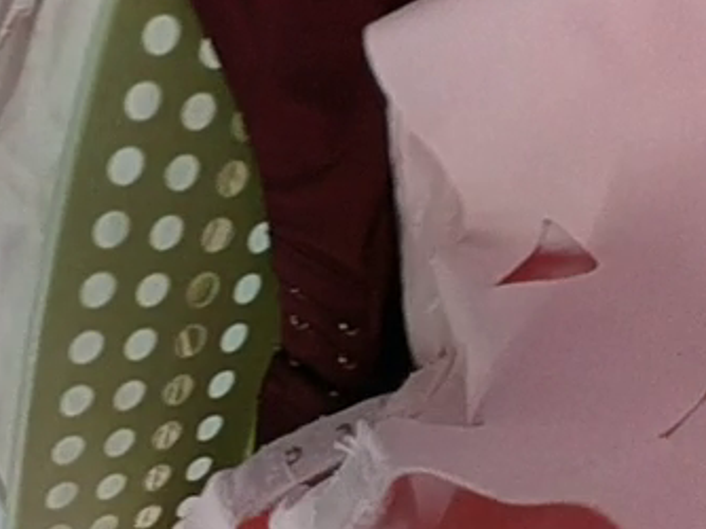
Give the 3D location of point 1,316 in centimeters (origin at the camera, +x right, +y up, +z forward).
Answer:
(-17.7, -2.7, 33.6)

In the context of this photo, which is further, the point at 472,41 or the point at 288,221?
the point at 288,221

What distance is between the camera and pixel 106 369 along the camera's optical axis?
0.172m

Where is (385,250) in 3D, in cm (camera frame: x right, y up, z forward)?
(0.7, 0.3, 14.8)

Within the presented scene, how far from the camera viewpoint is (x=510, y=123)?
0.338 ft

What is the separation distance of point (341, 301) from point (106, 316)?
5.6 centimetres

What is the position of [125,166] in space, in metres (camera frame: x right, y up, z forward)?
(-0.050, 0.022, 0.155)

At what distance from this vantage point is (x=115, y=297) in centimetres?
16.6

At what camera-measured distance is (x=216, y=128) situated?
0.542ft

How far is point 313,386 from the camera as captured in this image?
18.2cm

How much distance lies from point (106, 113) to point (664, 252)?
0.114 m

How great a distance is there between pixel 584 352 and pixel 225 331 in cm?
11.6

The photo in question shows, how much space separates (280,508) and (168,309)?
0.215 ft

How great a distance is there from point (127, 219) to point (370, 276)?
0.057 m

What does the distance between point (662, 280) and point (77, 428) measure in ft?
0.468

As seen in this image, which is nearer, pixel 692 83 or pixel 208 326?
pixel 692 83

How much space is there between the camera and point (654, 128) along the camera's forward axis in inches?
3.61

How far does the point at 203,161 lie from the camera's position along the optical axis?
16.6cm

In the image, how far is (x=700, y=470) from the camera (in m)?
0.083

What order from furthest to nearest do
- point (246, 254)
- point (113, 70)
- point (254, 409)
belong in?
point (254, 409), point (246, 254), point (113, 70)

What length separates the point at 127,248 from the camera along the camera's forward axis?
16.4cm

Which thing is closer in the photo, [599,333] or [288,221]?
[599,333]

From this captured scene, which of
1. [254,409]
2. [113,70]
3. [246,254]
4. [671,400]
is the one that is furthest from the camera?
[254,409]
